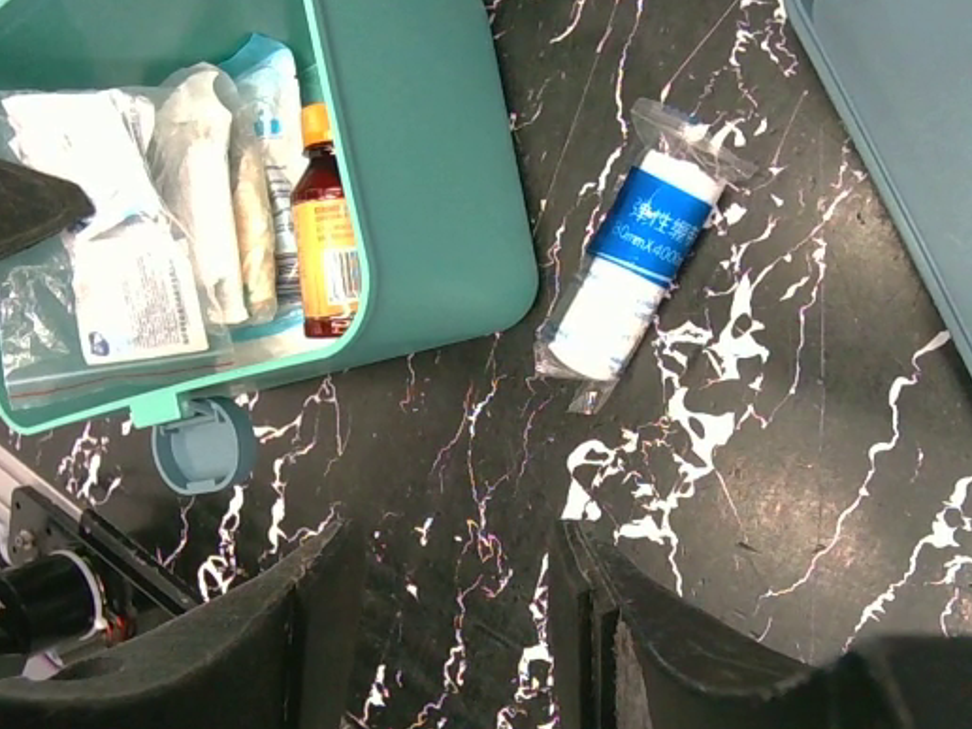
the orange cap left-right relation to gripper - Left
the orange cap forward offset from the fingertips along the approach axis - 8.8 inches
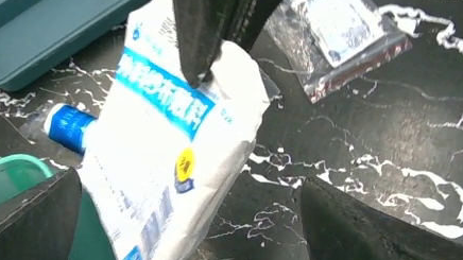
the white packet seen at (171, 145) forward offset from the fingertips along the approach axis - 0.5 inches
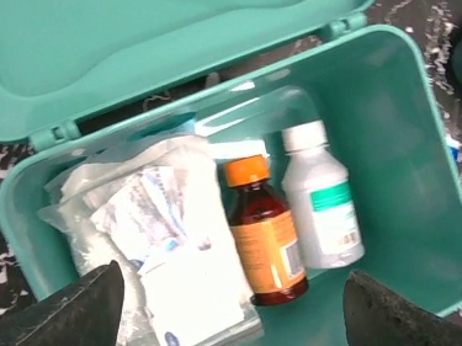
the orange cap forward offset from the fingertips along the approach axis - 5.7 inches
